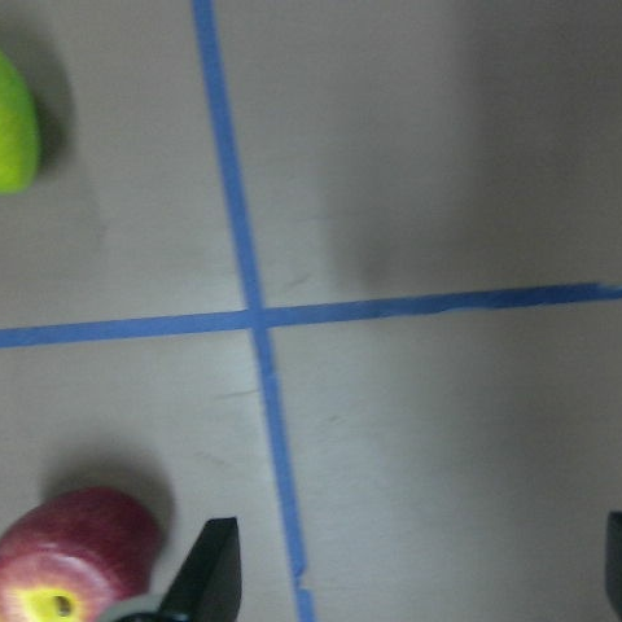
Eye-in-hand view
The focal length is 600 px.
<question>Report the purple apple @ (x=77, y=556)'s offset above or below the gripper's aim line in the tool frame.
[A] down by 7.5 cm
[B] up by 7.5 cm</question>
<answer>[A]</answer>
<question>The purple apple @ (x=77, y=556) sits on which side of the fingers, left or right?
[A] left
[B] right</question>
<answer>[A]</answer>
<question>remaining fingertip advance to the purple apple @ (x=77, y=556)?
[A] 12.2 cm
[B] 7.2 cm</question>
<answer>[A]</answer>
